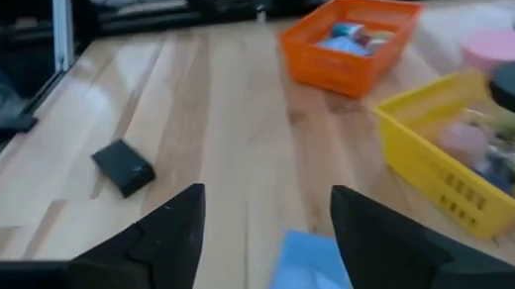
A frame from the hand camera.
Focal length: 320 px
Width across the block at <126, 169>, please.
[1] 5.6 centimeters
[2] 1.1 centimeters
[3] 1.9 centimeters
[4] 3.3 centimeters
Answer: [4]
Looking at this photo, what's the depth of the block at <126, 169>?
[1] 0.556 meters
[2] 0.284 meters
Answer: [2]
